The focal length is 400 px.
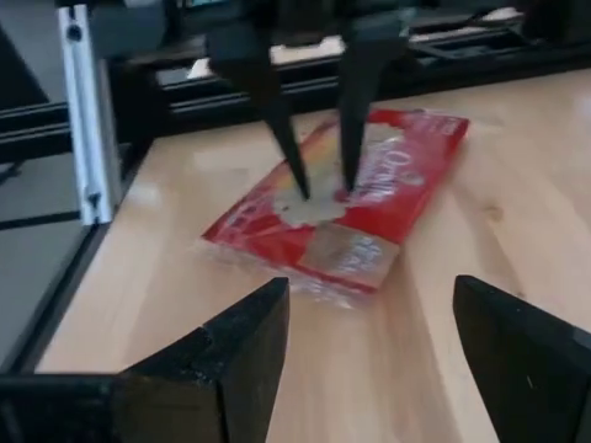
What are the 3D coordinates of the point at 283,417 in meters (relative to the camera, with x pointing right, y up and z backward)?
(-0.004, -0.074, -0.151)

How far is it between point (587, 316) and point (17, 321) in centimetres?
27.0

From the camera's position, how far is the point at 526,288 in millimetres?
168

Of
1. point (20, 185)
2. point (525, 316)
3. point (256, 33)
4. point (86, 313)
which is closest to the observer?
point (525, 316)

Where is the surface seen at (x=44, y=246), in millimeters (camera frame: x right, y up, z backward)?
(-155, -16, -262)

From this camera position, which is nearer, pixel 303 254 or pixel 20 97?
pixel 303 254

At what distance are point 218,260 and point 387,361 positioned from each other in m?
0.107

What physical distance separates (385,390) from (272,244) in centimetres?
9.0

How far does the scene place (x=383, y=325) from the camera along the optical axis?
0.559 ft

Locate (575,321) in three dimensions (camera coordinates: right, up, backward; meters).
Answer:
(0.114, -0.041, -0.152)

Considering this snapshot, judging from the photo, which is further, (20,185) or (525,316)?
(20,185)

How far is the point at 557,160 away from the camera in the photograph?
0.741 feet

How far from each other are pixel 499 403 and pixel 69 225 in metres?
0.273

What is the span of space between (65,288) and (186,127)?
0.165 m

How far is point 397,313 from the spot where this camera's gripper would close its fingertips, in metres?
0.074

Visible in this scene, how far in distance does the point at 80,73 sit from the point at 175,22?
14.0 cm

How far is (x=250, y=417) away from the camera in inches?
2.92

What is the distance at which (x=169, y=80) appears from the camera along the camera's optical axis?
1.250 feet

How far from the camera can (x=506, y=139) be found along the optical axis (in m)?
0.250

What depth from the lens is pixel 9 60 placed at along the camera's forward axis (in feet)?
7.839

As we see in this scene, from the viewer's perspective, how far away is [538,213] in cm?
19.8

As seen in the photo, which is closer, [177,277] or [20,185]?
[177,277]

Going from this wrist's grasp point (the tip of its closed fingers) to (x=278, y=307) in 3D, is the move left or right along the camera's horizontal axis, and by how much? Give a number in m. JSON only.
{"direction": "left", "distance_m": 0.024}

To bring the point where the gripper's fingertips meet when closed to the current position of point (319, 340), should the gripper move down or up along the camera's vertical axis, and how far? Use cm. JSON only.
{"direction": "down", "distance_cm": 3.3}

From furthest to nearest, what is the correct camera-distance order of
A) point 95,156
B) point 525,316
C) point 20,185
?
point 20,185 > point 95,156 > point 525,316

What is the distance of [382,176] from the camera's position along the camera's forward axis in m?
0.225

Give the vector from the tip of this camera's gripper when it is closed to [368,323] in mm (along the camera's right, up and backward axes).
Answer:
(12, -26, -65)
